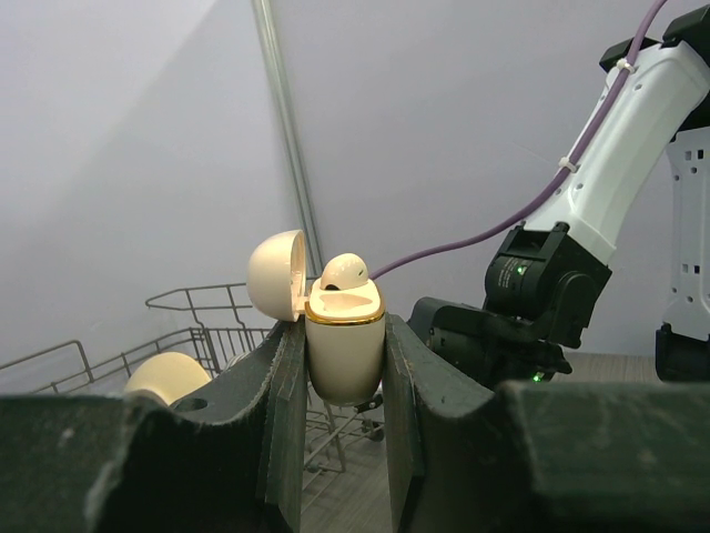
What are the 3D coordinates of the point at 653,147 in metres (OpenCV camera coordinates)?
(0.234, -0.096, 0.338)

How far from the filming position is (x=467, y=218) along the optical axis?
32.94 inches

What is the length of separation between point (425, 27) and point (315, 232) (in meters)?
0.501

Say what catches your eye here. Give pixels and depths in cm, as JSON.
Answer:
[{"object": "cream case", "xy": [344, 355], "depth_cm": 11.6}]

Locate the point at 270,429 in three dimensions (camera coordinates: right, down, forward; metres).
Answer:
(-0.014, 0.027, 0.073)

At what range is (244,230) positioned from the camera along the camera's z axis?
935 mm

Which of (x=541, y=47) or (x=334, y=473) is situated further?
(x=541, y=47)

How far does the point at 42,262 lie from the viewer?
0.642 metres

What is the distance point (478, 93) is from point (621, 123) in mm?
478

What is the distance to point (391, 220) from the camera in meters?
0.933

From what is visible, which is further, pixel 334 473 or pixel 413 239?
pixel 413 239

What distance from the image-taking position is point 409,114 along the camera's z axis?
0.851 meters

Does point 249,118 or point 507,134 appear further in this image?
point 249,118

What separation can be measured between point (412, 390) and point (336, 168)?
93.5 centimetres

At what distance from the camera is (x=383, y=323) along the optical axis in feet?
0.400

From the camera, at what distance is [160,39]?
2.600ft

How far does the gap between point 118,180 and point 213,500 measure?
798 millimetres

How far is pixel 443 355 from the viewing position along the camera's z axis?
0.313 m
